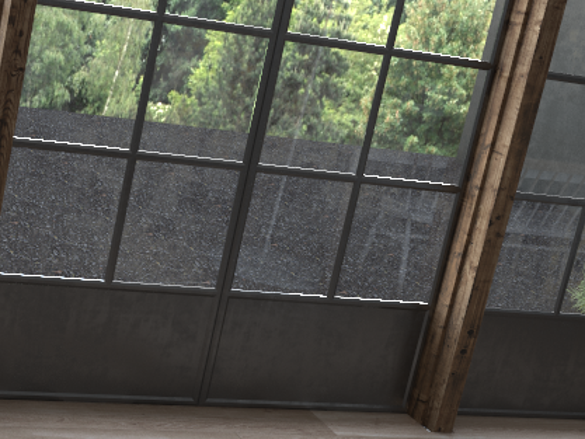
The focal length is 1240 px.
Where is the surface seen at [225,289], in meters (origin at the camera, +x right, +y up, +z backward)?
(-0.22, -0.23, -4.13)

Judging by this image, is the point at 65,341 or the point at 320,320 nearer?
the point at 65,341

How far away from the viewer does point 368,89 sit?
13.6 ft

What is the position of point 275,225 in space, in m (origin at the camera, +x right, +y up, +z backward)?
(-0.06, -0.02, -4.15)

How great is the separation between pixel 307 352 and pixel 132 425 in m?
0.73

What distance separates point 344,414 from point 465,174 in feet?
3.05

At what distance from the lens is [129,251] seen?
393 centimetres

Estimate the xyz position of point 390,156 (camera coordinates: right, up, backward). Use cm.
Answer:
(32, 21, -428)

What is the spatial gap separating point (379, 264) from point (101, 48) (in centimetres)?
129

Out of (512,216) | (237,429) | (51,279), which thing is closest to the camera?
(51,279)

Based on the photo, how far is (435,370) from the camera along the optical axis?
179 inches

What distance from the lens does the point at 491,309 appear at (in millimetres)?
4664

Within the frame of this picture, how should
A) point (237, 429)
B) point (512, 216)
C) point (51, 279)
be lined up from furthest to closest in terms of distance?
point (512, 216) > point (237, 429) > point (51, 279)

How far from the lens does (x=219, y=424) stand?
411cm

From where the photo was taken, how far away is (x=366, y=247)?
434 centimetres

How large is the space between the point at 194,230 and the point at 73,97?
0.62 m

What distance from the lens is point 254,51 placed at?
3924 mm

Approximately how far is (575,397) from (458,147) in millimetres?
1197

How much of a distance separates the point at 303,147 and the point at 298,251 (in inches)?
14.1

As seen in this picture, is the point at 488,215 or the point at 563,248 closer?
the point at 488,215

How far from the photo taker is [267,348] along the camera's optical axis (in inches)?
168

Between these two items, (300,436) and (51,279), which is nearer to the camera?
(51,279)

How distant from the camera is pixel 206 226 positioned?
13.2 ft
